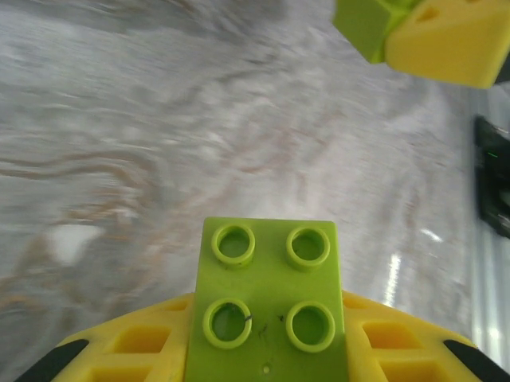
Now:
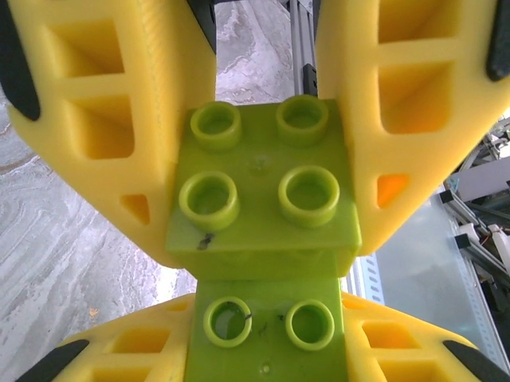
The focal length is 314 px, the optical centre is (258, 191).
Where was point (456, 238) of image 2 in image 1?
out of view
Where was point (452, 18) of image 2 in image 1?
out of view
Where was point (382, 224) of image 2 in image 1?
out of view
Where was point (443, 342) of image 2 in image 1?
on the gripper
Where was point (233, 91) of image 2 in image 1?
[408, 134]
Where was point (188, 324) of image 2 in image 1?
on the gripper
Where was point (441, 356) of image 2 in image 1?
on the gripper
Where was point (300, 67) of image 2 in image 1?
[471, 117]
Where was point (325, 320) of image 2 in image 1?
on the gripper
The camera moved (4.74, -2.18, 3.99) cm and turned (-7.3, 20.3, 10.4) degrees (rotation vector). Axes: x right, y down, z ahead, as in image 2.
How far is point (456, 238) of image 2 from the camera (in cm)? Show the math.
Match in image 1: out of view, so can't triangulate
Depth ≈ 69.3 cm
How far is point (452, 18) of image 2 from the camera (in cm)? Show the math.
Match in image 1: out of view, so can't triangulate
Depth ≈ 4.3 cm
